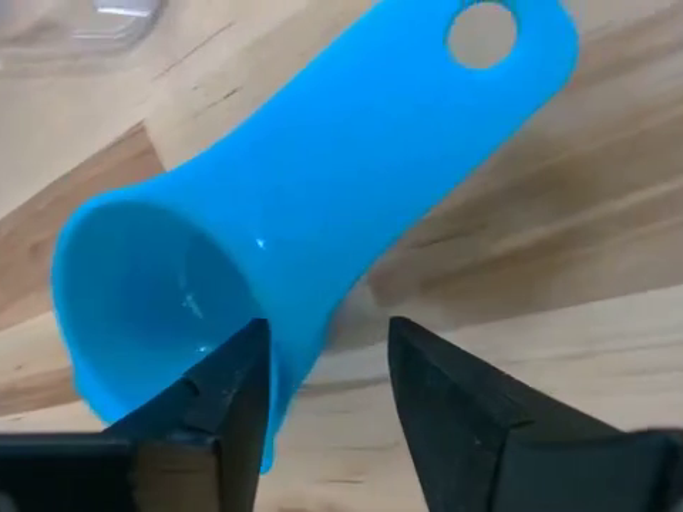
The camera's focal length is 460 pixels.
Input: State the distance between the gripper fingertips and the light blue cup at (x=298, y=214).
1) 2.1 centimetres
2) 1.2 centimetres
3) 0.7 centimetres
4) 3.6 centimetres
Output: 4
